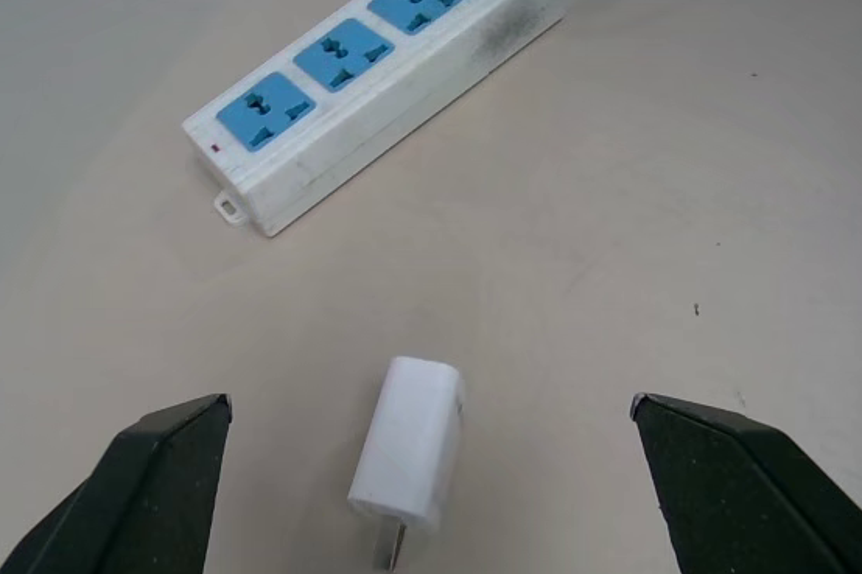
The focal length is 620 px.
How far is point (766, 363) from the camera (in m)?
0.19
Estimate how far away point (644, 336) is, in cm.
20.2
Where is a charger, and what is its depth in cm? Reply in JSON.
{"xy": [411, 439], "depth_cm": 17.0}
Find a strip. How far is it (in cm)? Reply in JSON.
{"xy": [364, 95], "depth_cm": 24.3}
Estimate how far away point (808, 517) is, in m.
0.06
